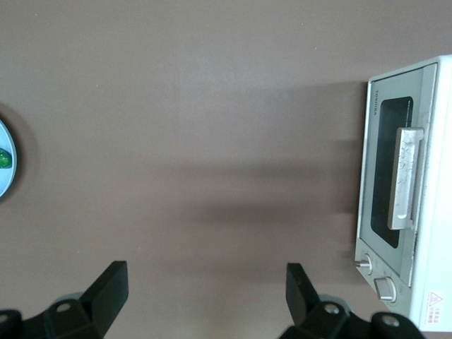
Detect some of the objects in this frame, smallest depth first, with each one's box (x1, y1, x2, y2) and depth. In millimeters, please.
white toy microwave: [355, 56, 452, 331]; 379 mm
green toy vegetable: [0, 148, 12, 169]; 535 mm
light blue plate: [0, 121, 17, 196]; 535 mm

